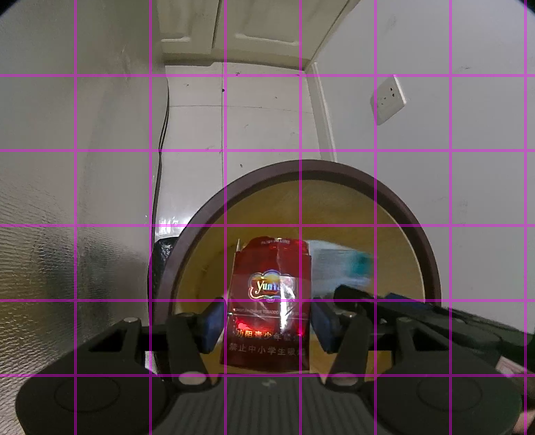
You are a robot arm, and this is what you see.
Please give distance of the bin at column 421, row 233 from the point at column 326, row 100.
It's about 69.0 cm.

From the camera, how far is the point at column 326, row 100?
77.1 cm, roughly.

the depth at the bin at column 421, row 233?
About 21.0 cm from the camera.

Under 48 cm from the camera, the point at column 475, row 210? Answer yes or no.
yes

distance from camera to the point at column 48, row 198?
The camera is 17.9 cm from the point at column 48, row 198.

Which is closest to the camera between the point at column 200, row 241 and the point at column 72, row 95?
Should be the point at column 200, row 241.

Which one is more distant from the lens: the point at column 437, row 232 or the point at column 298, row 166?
The point at column 437, row 232 lies farther out.

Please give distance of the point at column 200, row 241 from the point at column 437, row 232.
41.9 cm

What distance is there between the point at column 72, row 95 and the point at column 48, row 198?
Close to 12.0 cm.

